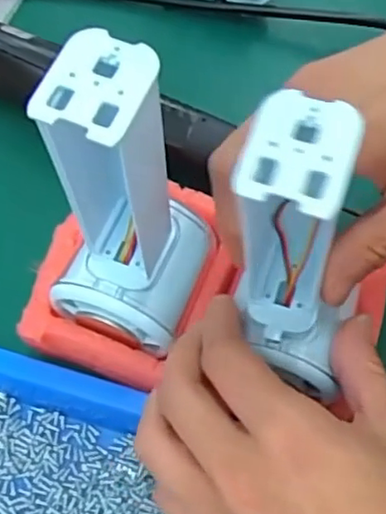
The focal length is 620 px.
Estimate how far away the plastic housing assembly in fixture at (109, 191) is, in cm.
21.6
